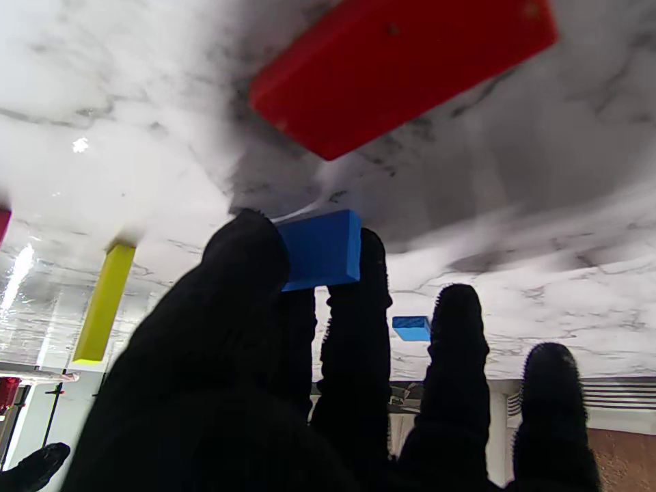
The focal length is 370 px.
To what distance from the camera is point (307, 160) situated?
0.289 ft

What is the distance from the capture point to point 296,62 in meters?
0.06

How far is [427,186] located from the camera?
94mm

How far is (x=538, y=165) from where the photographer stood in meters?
0.08

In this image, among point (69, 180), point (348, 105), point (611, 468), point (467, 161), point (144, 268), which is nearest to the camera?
point (348, 105)

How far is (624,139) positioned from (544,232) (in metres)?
0.04

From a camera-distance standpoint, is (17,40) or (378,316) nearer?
(17,40)

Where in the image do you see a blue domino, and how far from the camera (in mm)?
(320, 249), 111 mm

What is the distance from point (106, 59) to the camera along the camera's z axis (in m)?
0.07

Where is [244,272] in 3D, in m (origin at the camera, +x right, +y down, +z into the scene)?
(-0.017, 0.006, 0.080)

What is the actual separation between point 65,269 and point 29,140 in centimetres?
10.9

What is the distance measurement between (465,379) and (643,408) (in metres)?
0.48

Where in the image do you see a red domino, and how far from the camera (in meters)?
(395, 65), 0.054 meters

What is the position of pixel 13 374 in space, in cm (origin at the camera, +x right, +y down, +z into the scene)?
(-105.6, 43.3, 127.7)

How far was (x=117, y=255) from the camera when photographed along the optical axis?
142mm

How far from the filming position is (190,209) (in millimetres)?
115

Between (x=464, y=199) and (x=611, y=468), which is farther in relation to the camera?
(x=611, y=468)

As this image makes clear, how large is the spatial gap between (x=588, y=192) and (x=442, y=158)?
41mm

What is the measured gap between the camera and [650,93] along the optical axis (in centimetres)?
6.3
